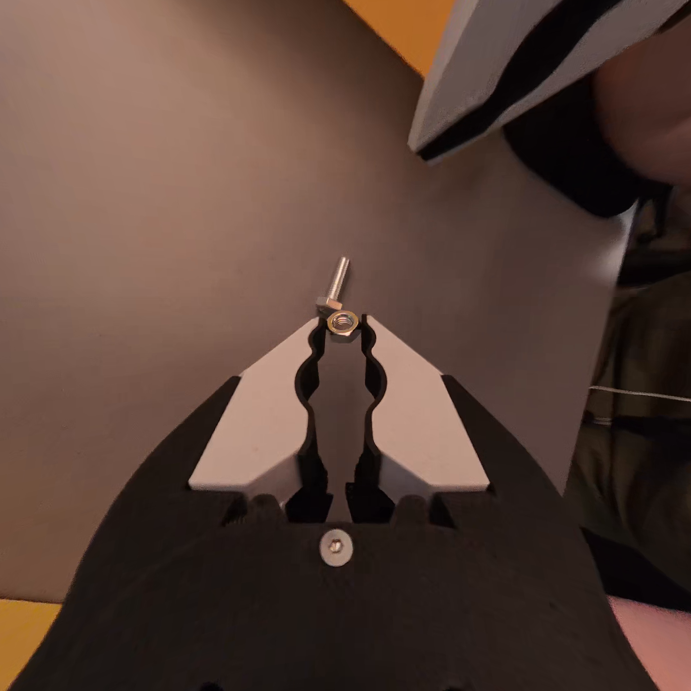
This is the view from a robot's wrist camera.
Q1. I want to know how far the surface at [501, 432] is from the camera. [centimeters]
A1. about 8 cm

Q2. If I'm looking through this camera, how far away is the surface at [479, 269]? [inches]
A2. about 10 in

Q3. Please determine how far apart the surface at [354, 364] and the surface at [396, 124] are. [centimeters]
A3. about 18 cm

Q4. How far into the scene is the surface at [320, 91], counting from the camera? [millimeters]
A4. about 190 mm

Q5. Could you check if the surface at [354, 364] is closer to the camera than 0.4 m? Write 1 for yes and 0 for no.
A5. 1

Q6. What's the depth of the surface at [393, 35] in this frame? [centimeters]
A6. about 20 cm

